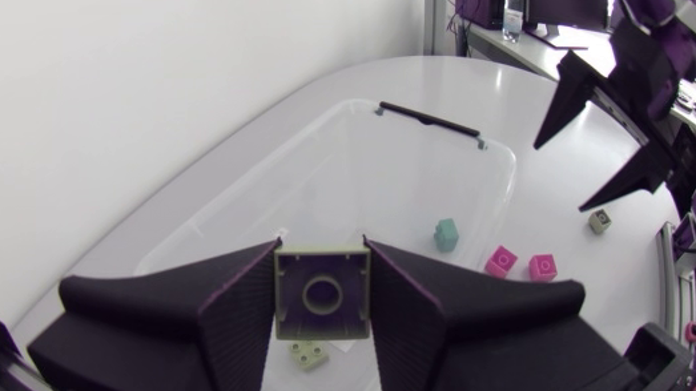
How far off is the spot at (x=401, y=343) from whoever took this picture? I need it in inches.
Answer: Around 2.6 inches.
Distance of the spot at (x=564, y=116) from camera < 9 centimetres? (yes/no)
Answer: No.
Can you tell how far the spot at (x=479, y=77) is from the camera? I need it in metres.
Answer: Around 0.731 metres.
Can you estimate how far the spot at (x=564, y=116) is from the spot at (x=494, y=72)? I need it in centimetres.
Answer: Around 65.7 centimetres.
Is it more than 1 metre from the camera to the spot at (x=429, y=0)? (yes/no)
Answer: No.
